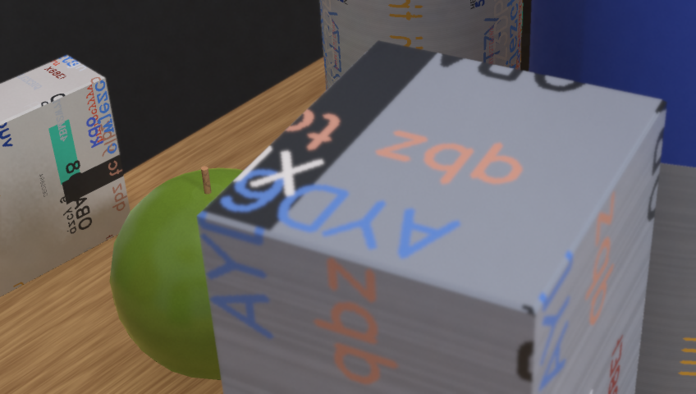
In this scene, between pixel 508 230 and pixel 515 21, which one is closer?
pixel 508 230

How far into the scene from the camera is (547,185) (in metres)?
0.23

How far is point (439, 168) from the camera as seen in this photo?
23.1 cm

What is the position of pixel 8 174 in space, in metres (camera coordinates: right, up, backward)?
(-0.133, 0.009, -0.493)

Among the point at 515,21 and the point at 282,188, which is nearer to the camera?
the point at 282,188

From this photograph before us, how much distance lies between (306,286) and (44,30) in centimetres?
78.6

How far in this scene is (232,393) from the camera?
9.76 inches

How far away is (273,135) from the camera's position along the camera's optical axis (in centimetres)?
60.6

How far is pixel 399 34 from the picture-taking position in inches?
17.33

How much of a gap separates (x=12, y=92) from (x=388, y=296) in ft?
1.07

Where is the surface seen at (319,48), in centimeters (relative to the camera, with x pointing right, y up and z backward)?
(-2.8, 14.4, -122.1)

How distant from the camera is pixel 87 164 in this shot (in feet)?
1.70

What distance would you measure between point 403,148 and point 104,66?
2.672ft

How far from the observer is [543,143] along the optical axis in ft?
0.77

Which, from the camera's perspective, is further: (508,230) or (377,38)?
(377,38)

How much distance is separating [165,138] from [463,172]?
2.928 feet

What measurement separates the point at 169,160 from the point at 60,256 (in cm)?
8.6

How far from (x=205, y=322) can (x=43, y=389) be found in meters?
0.08

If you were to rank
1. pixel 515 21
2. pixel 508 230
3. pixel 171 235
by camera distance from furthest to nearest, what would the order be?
pixel 515 21 → pixel 171 235 → pixel 508 230

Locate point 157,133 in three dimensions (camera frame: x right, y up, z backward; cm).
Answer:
(-16.6, 5.5, -109.3)

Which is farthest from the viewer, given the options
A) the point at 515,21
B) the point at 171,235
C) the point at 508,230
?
the point at 515,21

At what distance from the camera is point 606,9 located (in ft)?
0.93

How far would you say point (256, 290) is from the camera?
227 millimetres
